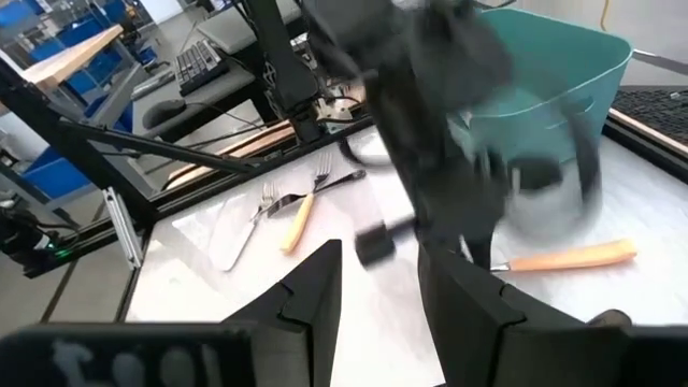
<question>Give me the direct distance from the point at (x=22, y=301) to the point at (x=319, y=298).
[A] 148.7 cm
[B] 324.0 cm</question>
<answer>B</answer>
<question>Of the point at (x=22, y=301) and the point at (x=319, y=298), which lies nearer to the camera?
[A] the point at (x=319, y=298)
[B] the point at (x=22, y=301)</question>
<answer>A</answer>
<question>Please compute the straight-line distance between the point at (x=17, y=180) and the point at (x=400, y=186).
[A] 276.7 cm
[B] 467.0 cm</question>
<answer>A</answer>
<question>Using depth, how far is the point at (x=84, y=123) from the point at (x=344, y=213)?
[A] 11.5 cm
[B] 88.0 cm
[C] 22.7 cm
[D] 44.7 cm</question>
<answer>D</answer>
<question>Can you tell how far the point at (x=115, y=106) is from the camera?
[A] 446.3 cm
[B] 227.0 cm
[C] 1725.9 cm
[D] 877.7 cm</question>
<answer>B</answer>
<question>Find the distance between the point at (x=344, y=213) and the camera.
[A] 27.3 cm
[B] 51.9 cm</question>
<answer>B</answer>
<question>distance camera the point at (x=84, y=123)
[A] 93.9 cm
[B] 55.4 cm</question>
<answer>B</answer>
